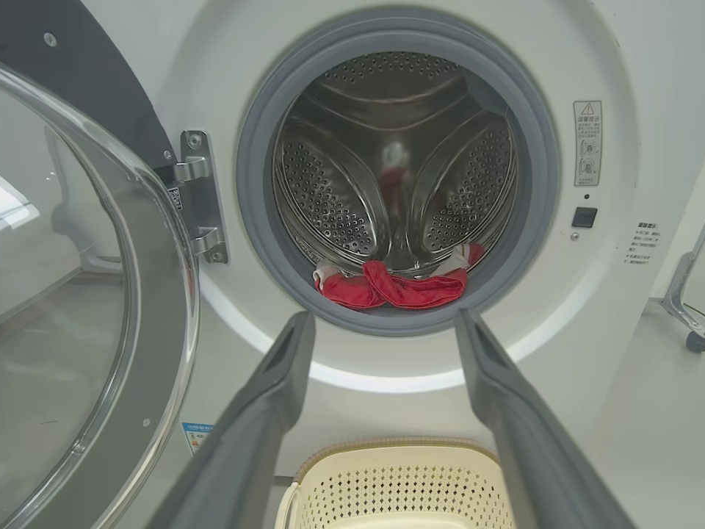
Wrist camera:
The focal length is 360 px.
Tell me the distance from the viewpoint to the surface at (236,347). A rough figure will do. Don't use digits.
Forty-three centimetres

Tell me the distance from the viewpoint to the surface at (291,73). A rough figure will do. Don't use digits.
Thirty-two centimetres

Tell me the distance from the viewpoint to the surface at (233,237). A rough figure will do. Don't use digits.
Thirty-nine centimetres

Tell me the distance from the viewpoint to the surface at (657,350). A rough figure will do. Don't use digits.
Ninety-six centimetres

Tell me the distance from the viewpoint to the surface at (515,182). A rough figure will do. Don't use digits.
Thirty-seven centimetres

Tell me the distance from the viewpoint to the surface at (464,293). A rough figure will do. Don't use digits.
Forty centimetres

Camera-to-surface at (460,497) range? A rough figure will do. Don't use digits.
Forty-six centimetres

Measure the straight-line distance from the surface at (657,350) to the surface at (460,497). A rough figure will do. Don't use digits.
Ninety centimetres

